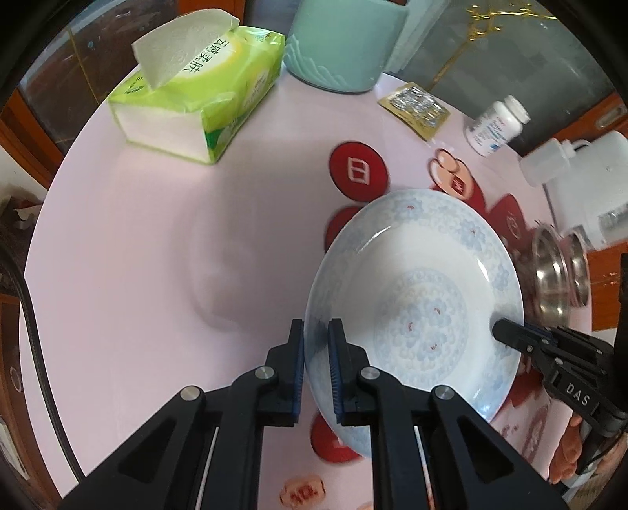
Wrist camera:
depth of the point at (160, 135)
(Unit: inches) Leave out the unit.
4.9

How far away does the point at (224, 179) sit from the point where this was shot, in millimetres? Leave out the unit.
155

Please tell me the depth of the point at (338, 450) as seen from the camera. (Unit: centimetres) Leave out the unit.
12.9

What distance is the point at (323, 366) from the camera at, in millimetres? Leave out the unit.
117

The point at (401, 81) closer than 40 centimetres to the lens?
Yes.

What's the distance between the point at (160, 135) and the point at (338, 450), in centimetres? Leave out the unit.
25.0

